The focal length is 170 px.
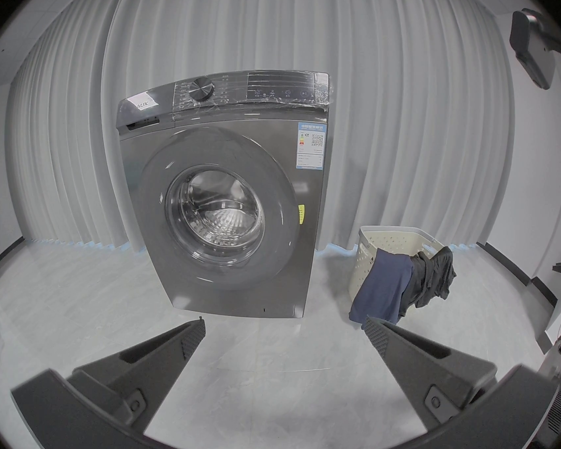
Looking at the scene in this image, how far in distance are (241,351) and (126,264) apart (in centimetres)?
103.5

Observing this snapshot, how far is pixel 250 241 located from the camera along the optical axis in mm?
503

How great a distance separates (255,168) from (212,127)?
0.489 feet

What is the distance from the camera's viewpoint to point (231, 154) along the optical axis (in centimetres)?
37.8

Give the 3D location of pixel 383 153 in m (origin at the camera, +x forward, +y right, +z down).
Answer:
(0.915, 0.629, -0.440)

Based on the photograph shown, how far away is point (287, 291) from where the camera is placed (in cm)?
58.7

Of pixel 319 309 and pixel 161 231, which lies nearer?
pixel 161 231

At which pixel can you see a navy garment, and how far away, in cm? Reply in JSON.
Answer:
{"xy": [381, 293], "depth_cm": 50.5}

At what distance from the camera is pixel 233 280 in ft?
1.75

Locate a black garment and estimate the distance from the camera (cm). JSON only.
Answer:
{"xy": [432, 278], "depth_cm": 49.9}

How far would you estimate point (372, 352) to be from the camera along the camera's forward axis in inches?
20.08

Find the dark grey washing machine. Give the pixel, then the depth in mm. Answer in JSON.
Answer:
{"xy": [230, 200], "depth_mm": 493}

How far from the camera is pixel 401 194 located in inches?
40.12

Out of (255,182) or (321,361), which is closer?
(255,182)

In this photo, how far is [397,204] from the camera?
41.53 inches

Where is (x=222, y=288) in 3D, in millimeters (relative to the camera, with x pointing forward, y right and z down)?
(561, -205, 223)

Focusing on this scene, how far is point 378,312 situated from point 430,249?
43.3cm

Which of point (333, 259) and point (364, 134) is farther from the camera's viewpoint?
point (333, 259)

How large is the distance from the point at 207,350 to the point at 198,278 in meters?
0.28

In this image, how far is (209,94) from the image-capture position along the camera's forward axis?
32.4cm

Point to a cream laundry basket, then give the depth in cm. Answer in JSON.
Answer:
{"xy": [388, 234], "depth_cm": 73.8}
